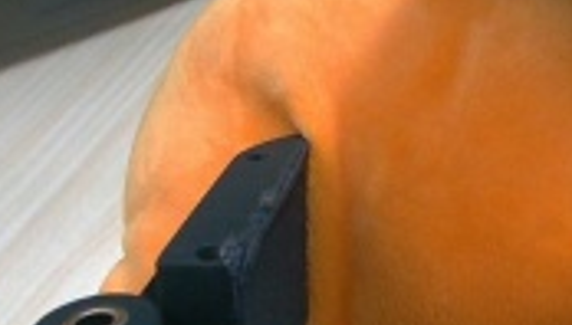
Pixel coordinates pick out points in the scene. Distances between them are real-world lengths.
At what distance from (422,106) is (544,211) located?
1.9cm

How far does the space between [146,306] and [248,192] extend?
0.017 m

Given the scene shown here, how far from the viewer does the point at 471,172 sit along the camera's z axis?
83 mm

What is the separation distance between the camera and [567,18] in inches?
3.25

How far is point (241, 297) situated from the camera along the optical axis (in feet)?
0.229

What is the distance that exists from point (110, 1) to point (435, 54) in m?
0.242

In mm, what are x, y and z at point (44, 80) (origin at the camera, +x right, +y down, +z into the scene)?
(-91, -32, 302)

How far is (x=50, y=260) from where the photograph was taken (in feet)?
0.800

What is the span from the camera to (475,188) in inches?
3.27

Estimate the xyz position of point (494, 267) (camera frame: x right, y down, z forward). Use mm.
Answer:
(25, 13, 82)

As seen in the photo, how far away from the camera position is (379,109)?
0.290ft

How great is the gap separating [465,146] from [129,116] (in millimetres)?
210

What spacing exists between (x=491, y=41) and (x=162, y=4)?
0.818 ft

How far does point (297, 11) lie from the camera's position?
0.095 meters

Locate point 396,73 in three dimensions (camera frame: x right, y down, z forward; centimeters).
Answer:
(1.4, -1.1, 8.8)

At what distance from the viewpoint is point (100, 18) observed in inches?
12.19

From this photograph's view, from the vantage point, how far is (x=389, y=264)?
8.8 centimetres
